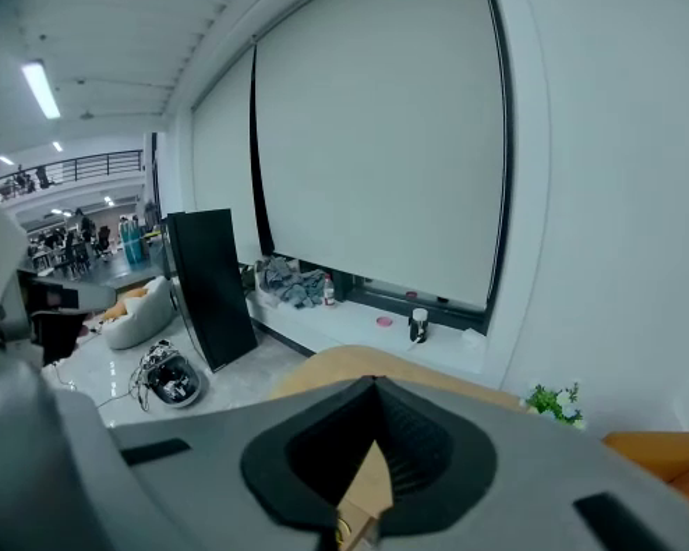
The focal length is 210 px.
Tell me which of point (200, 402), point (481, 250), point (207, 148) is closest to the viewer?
point (481, 250)

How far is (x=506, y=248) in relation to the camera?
0.596 metres

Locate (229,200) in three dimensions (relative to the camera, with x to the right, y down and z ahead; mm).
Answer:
(-1186, -756, 1989)

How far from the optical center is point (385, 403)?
0.096 m

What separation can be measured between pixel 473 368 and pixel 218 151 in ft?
9.302

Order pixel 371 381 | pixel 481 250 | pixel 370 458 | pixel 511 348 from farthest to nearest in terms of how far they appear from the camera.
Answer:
pixel 481 250 > pixel 511 348 > pixel 370 458 > pixel 371 381

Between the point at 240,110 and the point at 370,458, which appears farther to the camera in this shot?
the point at 240,110

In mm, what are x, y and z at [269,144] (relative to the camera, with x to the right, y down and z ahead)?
(-585, -979, 1423)

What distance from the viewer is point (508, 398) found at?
0.497 m

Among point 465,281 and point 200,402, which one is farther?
point 200,402

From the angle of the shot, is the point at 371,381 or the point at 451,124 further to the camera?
the point at 451,124

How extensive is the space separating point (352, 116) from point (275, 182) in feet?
2.677

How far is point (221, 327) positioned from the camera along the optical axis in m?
1.354

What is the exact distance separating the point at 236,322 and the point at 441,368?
135.6 cm

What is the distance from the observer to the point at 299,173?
1290 mm

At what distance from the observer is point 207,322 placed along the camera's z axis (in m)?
1.267

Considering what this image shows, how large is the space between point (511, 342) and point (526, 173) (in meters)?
0.567

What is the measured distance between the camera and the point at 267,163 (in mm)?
1518

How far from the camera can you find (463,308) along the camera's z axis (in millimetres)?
1097

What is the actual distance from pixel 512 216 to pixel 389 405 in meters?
0.717

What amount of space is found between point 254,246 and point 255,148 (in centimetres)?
83.7

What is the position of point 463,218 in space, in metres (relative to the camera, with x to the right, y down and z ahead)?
(0.458, -0.225, 0.719)

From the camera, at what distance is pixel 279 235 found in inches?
66.03
